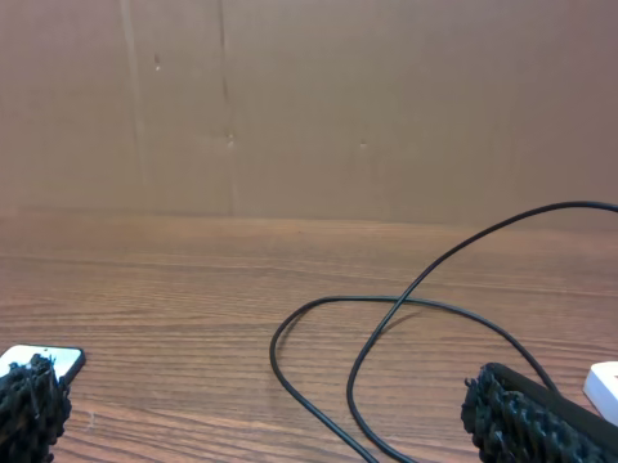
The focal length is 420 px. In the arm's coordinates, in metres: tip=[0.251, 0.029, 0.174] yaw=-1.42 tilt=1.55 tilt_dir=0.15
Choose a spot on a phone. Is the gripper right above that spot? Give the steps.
Phone: at (67, 355)
Spot straight below the gripper: below the picture
Error right in the picture: about -0.187 m
Error up in the picture: about 0.206 m
Picture right, in the arm's axes = (cos(yaw), sin(yaw)) = (cos(-1.42), sin(-1.42)) = (0.150, -0.989)
Picture up, in the arm's axes = (-sin(yaw), cos(yaw)) = (0.989, 0.150)
Move = error right * picture right + error up * picture up = -0.187 * (0.150, -0.989) + 0.206 * (0.989, 0.150) = (0.176, 0.216) m
Goal = tip + move = (0.251, 0.029) + (0.176, 0.216) = (0.427, 0.245) m
Distance to move = sqrt(0.176^2 + 0.216^2) = 0.279 m
Lined up (within 0.02 m)? 0.279 >= 0.02, so no
